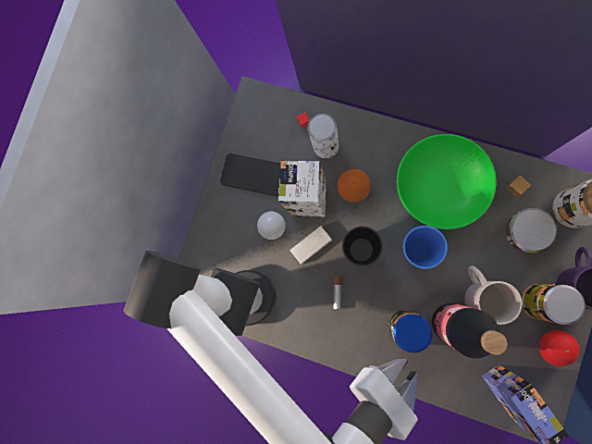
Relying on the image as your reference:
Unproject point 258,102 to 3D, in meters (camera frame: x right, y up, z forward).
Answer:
(-0.080, 0.257, 1.048)

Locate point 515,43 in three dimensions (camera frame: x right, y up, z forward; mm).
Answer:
(450, 367, 1002)

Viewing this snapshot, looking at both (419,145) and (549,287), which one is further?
(419,145)

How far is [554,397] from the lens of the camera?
0.913 meters

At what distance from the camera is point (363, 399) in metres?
0.760

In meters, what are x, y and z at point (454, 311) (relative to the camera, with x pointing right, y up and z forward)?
(0.265, -0.149, 0.815)

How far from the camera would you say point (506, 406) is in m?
0.874

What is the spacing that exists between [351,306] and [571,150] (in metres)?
1.041

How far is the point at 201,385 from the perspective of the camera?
1612 millimetres

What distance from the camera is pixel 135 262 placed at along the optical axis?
989 millimetres

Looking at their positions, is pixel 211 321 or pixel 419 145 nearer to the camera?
pixel 211 321

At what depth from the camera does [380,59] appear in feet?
4.174

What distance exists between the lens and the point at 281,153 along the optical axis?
1.029 metres

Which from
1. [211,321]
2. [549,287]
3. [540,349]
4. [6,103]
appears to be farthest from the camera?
[6,103]

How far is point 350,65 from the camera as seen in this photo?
1366mm

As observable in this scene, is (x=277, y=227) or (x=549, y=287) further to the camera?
(x=277, y=227)

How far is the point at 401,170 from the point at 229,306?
0.430 meters

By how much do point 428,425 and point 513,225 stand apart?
0.861 meters

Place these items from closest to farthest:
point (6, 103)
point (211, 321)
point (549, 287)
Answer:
point (211, 321), point (549, 287), point (6, 103)

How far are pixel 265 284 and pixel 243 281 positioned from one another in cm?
17.8

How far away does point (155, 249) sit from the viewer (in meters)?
1.066

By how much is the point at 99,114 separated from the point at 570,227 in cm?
85.8

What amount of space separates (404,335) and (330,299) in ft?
0.619
